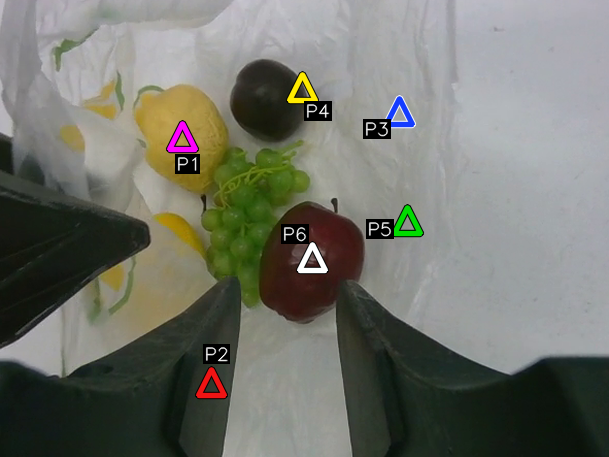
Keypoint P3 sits 15.4 inches from the camera.
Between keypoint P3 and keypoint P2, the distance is 13.4 inches.
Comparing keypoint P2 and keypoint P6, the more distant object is keypoint P6.
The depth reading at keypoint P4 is 14.8 inches.
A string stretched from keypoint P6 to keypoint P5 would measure 4.2 inches.
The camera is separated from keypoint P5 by 14.5 inches.
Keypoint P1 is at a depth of 13.3 inches.
